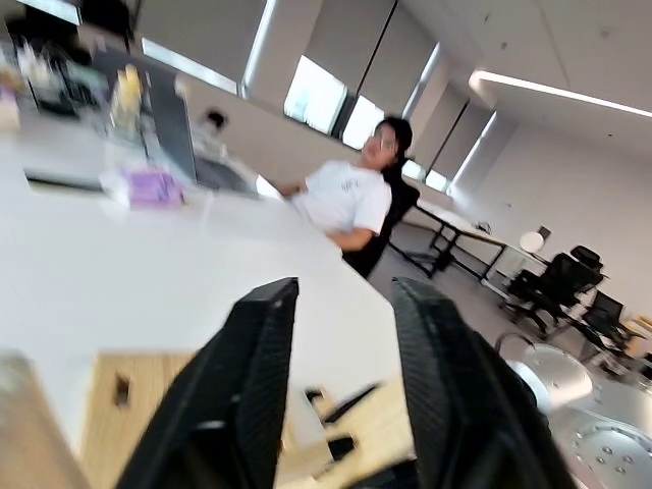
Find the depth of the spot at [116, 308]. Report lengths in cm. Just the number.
39.1
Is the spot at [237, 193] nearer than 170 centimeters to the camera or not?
Yes.
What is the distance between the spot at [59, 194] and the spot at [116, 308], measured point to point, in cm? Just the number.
31.8
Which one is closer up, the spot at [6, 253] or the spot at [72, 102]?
spot at [6, 253]
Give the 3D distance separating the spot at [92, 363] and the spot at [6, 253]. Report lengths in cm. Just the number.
21.2
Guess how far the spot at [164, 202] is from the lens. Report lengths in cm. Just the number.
67.8
